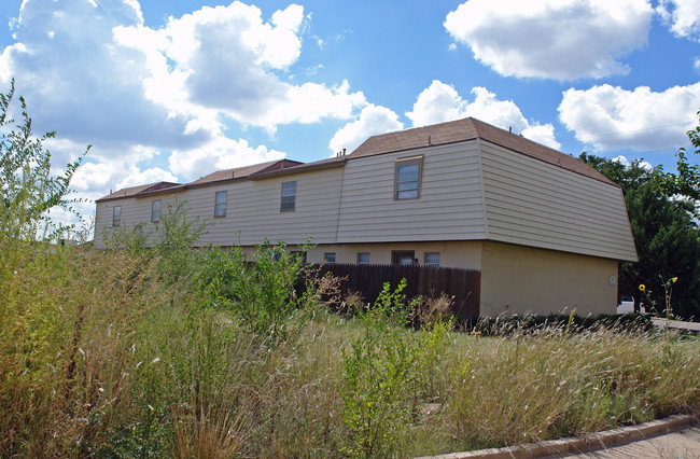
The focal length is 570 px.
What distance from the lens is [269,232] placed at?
2184 cm

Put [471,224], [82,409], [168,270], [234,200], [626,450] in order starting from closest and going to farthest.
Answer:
[82,409]
[626,450]
[168,270]
[471,224]
[234,200]

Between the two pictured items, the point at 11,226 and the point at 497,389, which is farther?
the point at 497,389

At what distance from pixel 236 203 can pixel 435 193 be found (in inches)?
390

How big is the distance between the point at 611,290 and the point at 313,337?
65.3 ft

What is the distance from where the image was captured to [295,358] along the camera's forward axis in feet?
16.9

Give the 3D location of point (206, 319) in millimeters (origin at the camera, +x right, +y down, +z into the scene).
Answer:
(-1189, 744, 4691)

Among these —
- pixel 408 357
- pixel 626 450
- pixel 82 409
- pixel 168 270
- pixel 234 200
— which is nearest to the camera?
pixel 82 409

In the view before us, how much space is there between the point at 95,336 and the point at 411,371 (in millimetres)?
2614

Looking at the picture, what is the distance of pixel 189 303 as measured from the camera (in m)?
4.79

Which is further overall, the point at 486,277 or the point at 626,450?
the point at 486,277

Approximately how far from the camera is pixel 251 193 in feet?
75.4

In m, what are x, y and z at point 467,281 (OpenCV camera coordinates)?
(3.23, 1.43, 15.54)

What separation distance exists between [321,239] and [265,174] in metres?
4.23

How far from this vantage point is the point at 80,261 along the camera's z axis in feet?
14.0

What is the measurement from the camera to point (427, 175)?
17062 mm

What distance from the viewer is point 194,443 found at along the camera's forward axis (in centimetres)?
377

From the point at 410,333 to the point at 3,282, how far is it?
3.95m

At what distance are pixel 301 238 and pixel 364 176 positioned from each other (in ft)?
11.8

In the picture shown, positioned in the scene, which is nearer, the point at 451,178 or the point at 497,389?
the point at 497,389

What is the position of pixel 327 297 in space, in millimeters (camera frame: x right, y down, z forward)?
(-692, 2144, 17781)

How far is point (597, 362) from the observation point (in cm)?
693

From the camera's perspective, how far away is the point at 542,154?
66.9 feet
